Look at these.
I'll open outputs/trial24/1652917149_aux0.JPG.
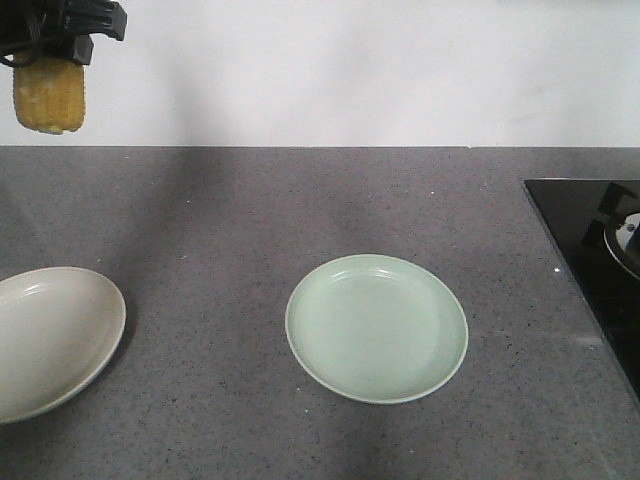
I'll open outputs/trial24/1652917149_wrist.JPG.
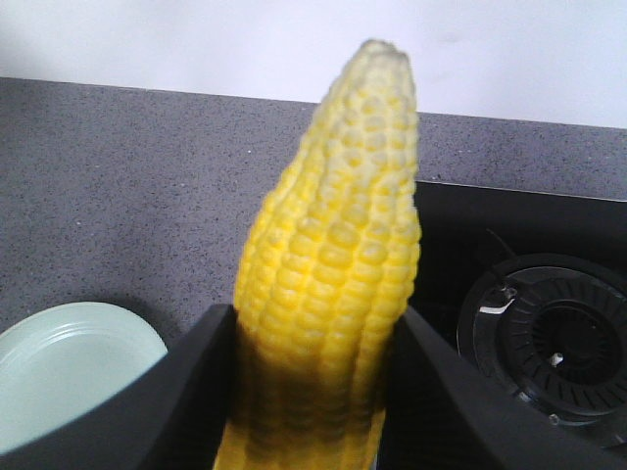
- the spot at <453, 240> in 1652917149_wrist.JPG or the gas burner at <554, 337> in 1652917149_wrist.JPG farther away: The spot at <453, 240> in 1652917149_wrist.JPG.
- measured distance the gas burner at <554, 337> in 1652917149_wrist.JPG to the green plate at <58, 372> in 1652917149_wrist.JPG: 42.3 cm.
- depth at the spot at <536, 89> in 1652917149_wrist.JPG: 52.9 cm.
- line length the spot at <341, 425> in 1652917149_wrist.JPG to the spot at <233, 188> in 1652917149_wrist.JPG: 45.2 cm.
